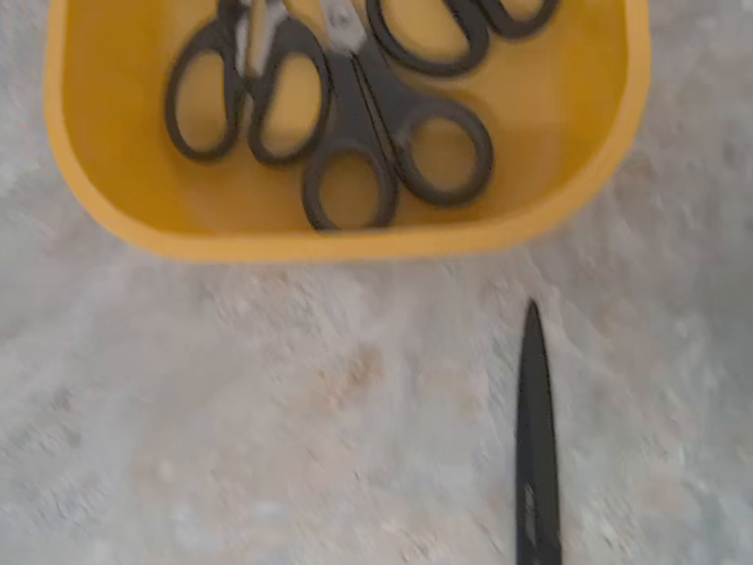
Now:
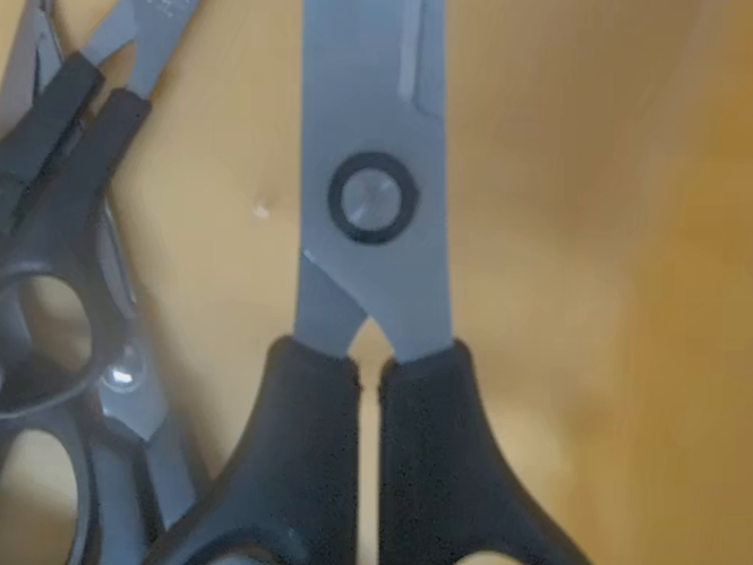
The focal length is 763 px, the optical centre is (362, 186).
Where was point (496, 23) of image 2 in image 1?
out of view
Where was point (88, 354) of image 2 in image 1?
[299, 0]
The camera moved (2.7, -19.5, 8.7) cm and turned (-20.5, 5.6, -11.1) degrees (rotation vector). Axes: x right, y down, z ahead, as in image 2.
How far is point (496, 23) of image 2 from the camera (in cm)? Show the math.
Match in image 1: out of view, so can't triangulate
Estimated depth ≈ 14.8 cm
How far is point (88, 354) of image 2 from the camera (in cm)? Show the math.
Match in image 1: (299, 0)
Lens distortion: small, but non-square pixels can throw off triangulation
Estimated depth ≈ 15.2 cm
